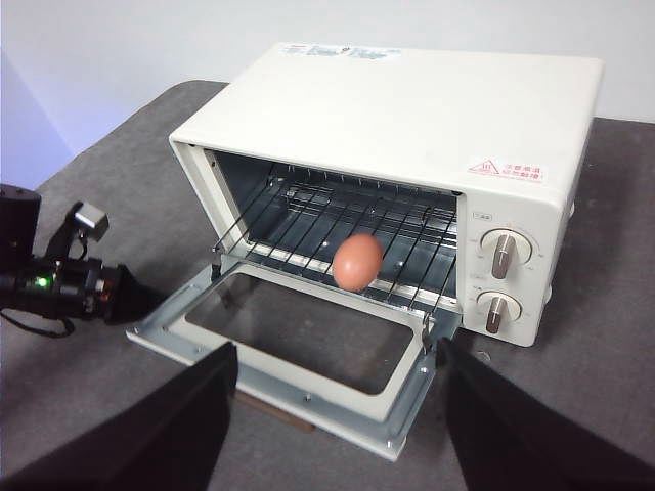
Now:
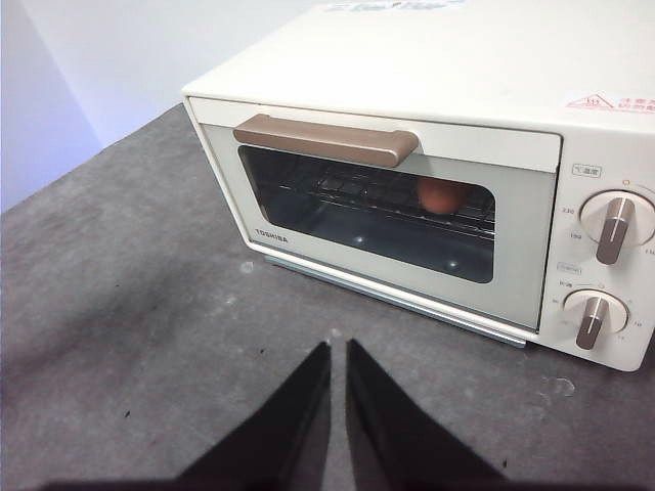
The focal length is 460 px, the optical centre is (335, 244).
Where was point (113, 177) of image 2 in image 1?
[91, 185]
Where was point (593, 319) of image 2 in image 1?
[495, 314]
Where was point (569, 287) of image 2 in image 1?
[480, 290]
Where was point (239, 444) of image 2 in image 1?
on the gripper
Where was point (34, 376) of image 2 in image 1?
[53, 377]
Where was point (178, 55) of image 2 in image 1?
[139, 55]
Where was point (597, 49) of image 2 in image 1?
[495, 114]
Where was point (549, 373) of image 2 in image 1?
[472, 348]
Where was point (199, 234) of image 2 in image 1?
[182, 241]
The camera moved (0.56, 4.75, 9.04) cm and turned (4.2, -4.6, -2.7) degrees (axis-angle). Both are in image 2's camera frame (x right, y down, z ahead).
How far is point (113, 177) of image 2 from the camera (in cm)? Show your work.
Same point in image 1: (91, 185)
Lens distortion: small
With the camera's turn undone = (91, 185) rotated by (-4.2, 4.6, 2.7) degrees = (140, 211)
Shift in y = 211 - 177 = 34 px
Pixels from centre = 211 - 244 = -33 px
Depth = (focal length · move down - pixels from centre · move ahead) / shift = (460 · 4.75 - (-33) · 9.04) / 34 = (2185 - (-298.32)) / 34 = 2483.32 / 34 = 73.0 cm
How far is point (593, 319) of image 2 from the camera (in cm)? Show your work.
Same point in image 1: (495, 314)
Lens distortion: small
With the camera's turn undone = (495, 314) rotated by (-4.2, 4.6, 2.7) degrees = (536, 361)
Shift in x = 536 - 593 = -57 px
Pixels from centre = 536 - 335 = 201 px
Depth = (focal length · move right - pixels from centre · move ahead) / shift = (460 · 0.56 - 201 · 9.04) / (-57) = (257.6 - 1817.04) / (-57) = -1559.44 / (-57) = 27.4 cm
